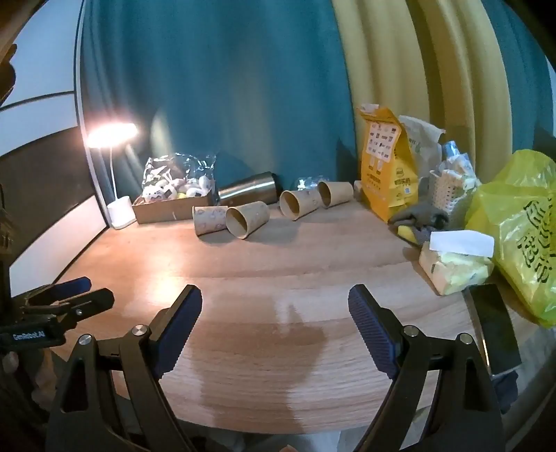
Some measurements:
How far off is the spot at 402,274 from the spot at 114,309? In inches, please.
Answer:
20.4
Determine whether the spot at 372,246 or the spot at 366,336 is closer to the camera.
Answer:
spot at 366,336
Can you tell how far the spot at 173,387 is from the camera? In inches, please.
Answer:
7.4
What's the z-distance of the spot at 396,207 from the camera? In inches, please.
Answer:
16.0
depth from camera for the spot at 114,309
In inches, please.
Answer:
11.8
